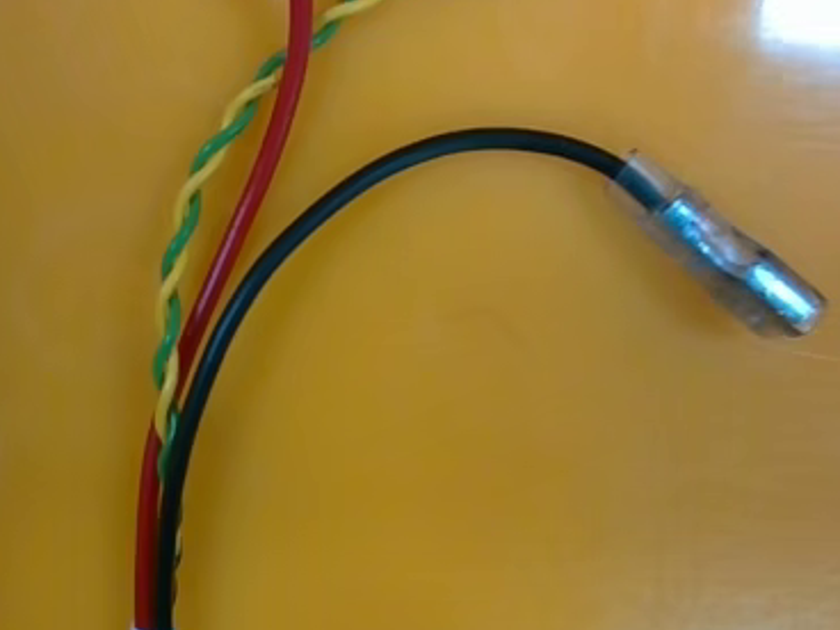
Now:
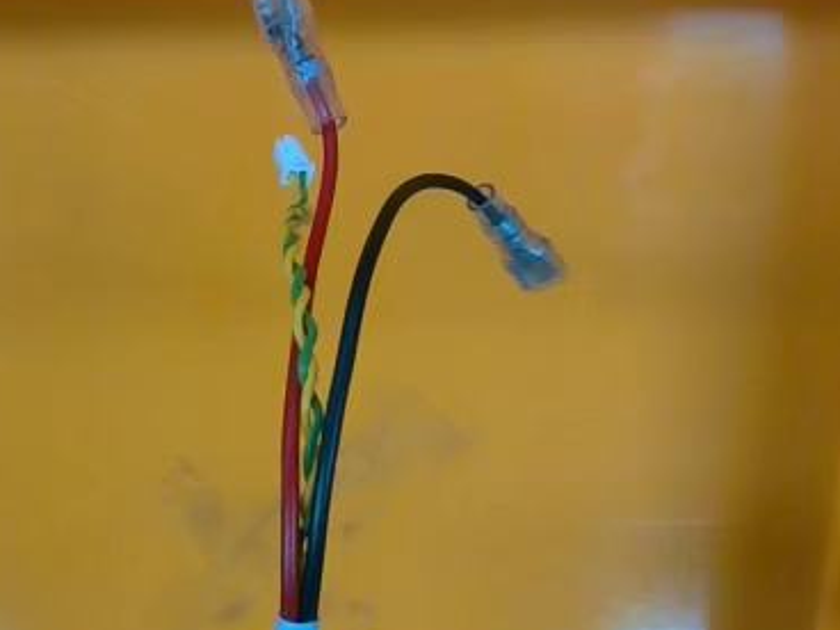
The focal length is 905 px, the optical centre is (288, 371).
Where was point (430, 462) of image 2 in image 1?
out of view
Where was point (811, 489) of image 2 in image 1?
out of view
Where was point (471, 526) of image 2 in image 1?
out of view
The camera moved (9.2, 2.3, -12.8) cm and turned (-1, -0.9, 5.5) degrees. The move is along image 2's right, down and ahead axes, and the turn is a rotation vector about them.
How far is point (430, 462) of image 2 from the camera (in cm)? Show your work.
In image 1: out of view, so can't triangulate
Estimated depth ~ 23.3 cm
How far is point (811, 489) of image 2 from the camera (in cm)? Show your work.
In image 1: out of view, so can't triangulate
Estimated depth ~ 23.8 cm
